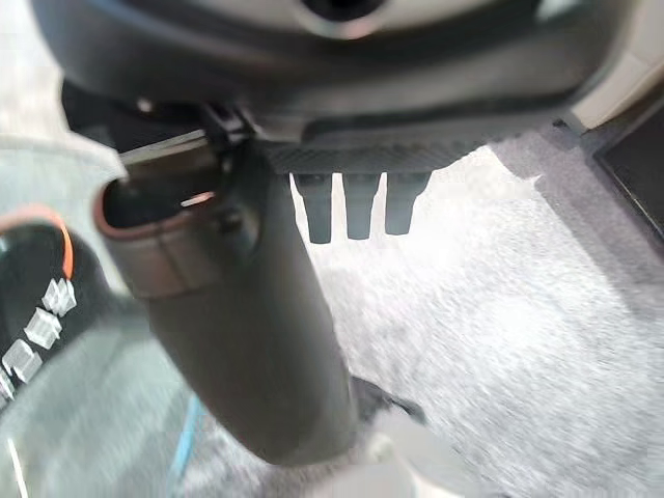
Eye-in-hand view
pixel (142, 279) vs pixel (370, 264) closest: Pixel (142, 279)
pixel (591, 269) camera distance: 55.3 centimeters
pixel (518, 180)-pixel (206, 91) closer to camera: Pixel (206, 91)
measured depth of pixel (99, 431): 24.7 centimeters
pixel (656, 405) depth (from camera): 48.5 centimeters
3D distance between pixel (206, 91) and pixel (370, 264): 54.3 centimeters
